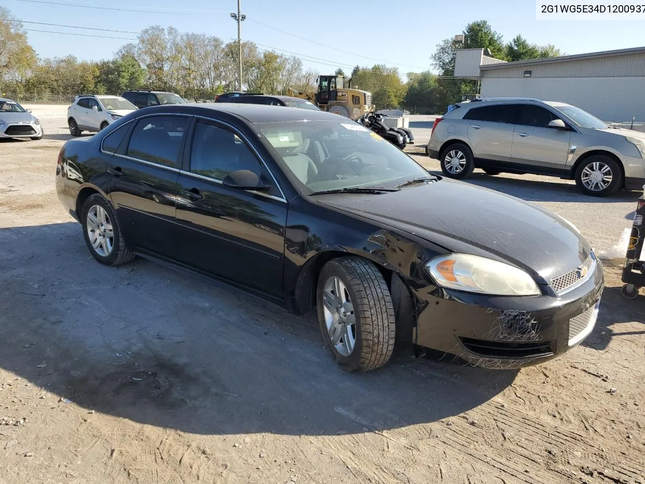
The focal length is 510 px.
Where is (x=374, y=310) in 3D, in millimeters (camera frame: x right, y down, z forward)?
(308, 402, 3006)

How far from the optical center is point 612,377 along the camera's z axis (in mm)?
3299

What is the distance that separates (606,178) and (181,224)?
27.5 feet

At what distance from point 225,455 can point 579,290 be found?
7.15ft

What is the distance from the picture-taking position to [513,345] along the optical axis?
285 cm

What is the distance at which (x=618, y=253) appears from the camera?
5.72 meters

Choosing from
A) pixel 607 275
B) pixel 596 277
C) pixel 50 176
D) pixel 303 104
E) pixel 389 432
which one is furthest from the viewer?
pixel 303 104

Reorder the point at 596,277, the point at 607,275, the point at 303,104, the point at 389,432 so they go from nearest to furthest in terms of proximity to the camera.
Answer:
1. the point at 389,432
2. the point at 596,277
3. the point at 607,275
4. the point at 303,104

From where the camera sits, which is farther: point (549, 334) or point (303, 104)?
point (303, 104)

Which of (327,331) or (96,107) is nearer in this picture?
(327,331)

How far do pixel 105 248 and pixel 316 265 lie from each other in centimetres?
269

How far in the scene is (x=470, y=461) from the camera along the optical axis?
8.35 feet

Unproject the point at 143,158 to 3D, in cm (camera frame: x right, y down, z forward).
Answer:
(-159, -75, 458)

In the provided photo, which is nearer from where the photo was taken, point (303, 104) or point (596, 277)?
point (596, 277)

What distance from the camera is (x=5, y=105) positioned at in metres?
18.2

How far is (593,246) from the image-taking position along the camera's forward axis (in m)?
6.13

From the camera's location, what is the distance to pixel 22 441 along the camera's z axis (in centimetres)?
267

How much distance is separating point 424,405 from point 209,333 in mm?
1673

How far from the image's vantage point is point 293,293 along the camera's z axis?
11.5ft

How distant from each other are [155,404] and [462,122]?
32.3 feet

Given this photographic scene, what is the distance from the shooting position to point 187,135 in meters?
4.23

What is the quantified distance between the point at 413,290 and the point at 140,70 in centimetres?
6668

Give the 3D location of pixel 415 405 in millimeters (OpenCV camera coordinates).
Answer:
(540, 952, 2990)
